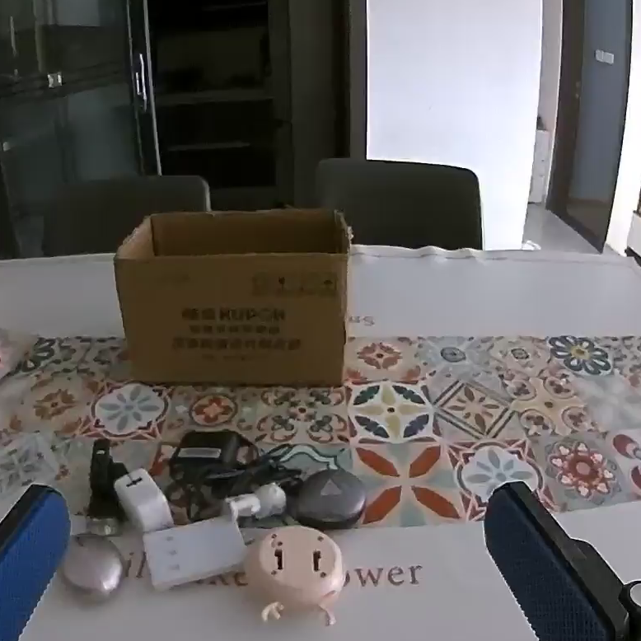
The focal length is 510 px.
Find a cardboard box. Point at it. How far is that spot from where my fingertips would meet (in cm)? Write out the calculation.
Where the fingertips would meet: at (279, 483), depth ≈ 12.9 cm
Cardboard box: at (233, 298), depth ≈ 49.6 cm
Forward = object depth - fingertip depth = 49.6 - 12.9 = 36.7 cm
Right of the fingertips ≈ -4.2 cm
Down from the fingertips ≈ -8.0 cm
Total distance = sqrt(forward^2 + right^2 + down^2) = sqrt(36.7^2 + (-4.2)^2 + (-8.0)^2) = 37.8 cm
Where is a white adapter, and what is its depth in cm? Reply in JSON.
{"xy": [210, 547], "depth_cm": 36.0}
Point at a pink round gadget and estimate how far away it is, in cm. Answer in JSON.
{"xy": [292, 566], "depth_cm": 32.3}
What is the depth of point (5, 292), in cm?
79.4
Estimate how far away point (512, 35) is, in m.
1.305
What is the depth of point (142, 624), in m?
0.317
